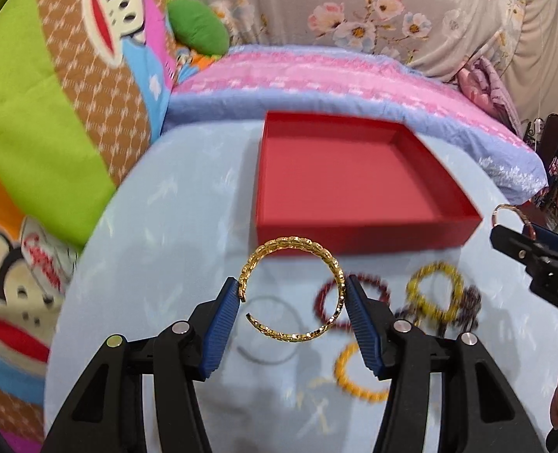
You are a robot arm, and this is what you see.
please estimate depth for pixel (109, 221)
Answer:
24.7cm
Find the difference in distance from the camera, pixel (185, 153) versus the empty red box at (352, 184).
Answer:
5.0cm
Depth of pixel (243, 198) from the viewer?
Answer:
27.8cm
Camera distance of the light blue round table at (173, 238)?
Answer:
23.5cm
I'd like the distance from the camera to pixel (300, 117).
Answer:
34.8cm
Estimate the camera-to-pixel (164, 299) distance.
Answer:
18.9cm
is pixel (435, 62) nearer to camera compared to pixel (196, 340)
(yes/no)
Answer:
no
